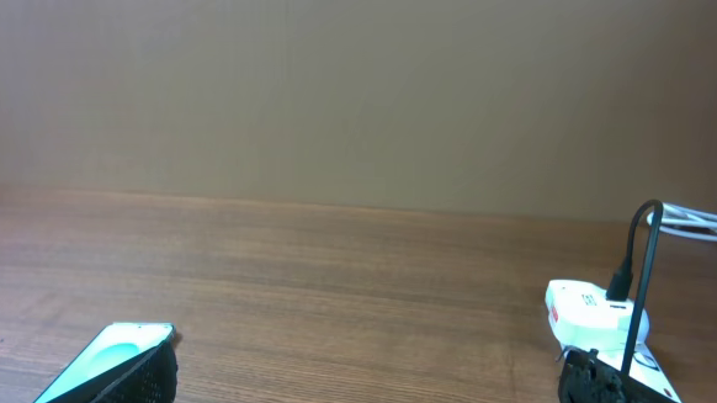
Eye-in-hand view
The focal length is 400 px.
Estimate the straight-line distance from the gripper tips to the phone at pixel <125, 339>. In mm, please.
roughly 351 mm
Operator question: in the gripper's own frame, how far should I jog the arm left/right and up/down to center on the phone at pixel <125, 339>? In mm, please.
left by 222 mm, down by 175 mm
